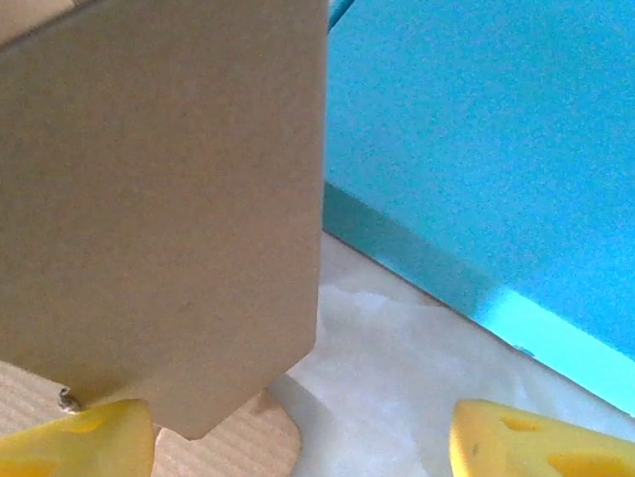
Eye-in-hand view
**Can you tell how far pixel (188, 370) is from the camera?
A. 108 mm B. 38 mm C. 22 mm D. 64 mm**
A

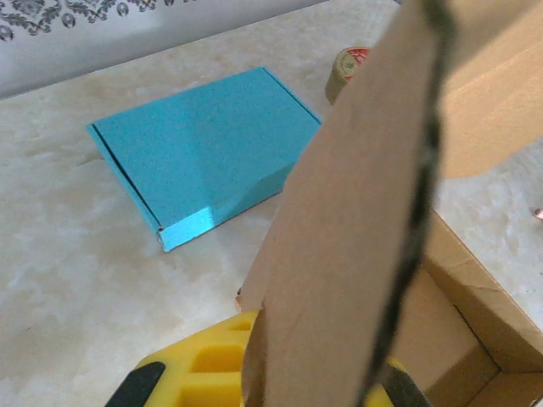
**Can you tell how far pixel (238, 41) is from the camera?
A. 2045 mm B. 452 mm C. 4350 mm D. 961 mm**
B

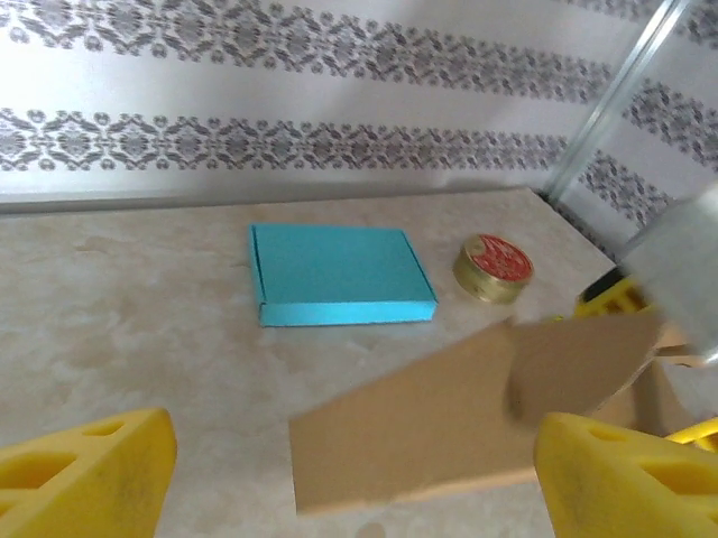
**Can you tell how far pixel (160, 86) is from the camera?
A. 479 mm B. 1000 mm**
A

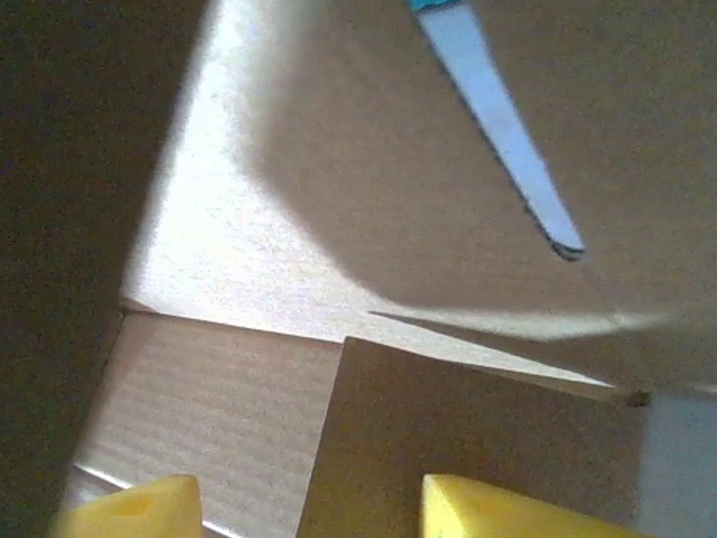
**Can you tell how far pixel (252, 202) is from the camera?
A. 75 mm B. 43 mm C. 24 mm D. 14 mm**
A

